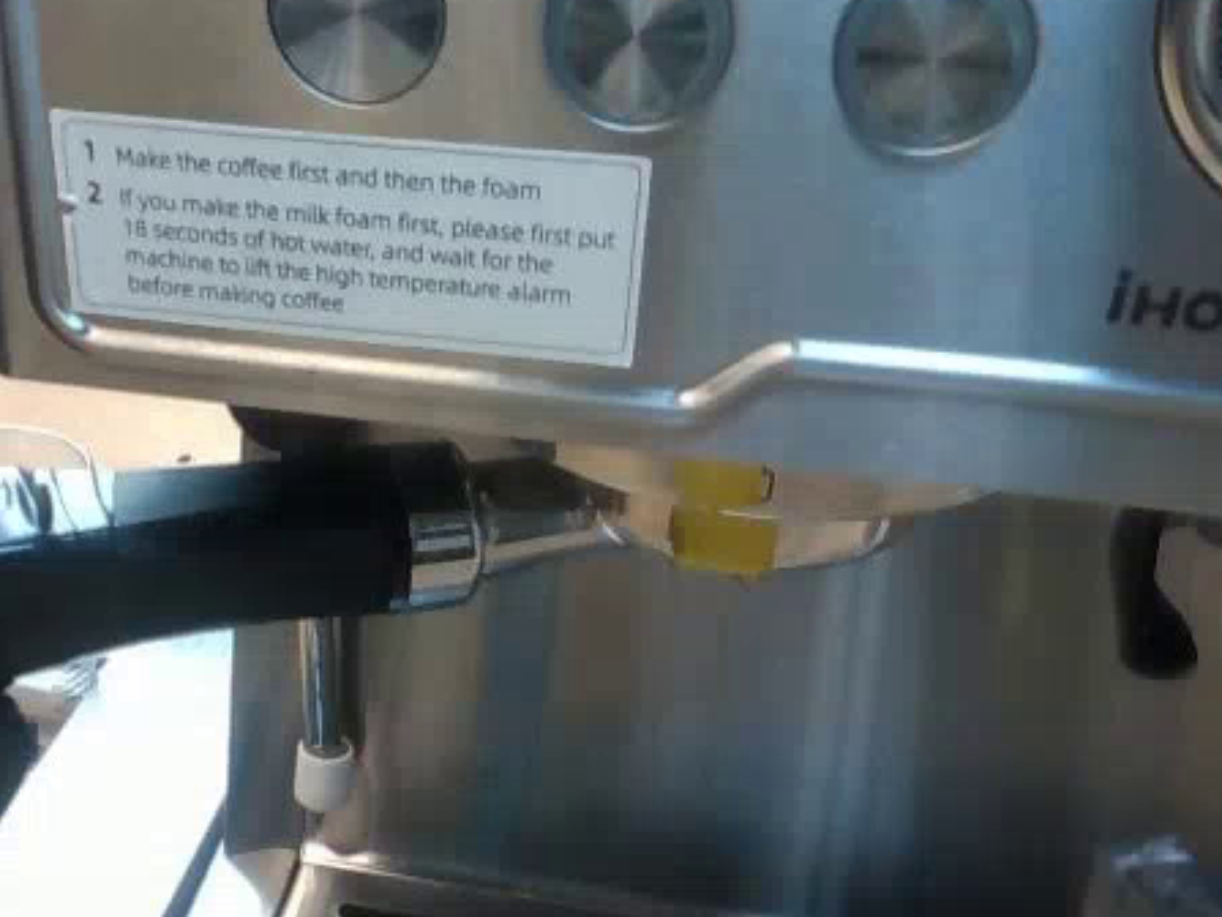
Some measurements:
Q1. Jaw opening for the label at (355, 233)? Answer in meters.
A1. ~0.024 m

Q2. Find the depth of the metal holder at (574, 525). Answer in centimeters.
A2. ~26.2 cm

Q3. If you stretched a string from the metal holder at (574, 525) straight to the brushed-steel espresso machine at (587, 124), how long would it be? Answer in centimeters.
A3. ~8.8 cm

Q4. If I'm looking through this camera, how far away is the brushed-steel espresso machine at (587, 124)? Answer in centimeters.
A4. ~18.2 cm

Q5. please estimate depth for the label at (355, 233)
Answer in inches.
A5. ~7.6 in

